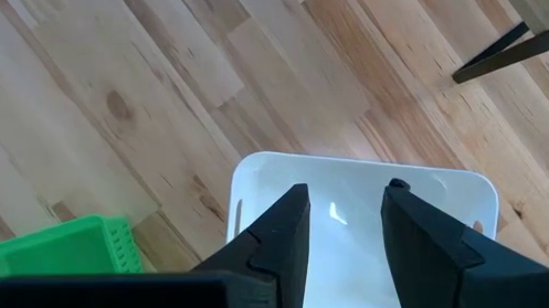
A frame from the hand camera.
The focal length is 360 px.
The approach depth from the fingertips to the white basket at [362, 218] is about 19.5 centimeters.
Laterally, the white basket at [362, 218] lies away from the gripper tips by 3.5 centimeters right.
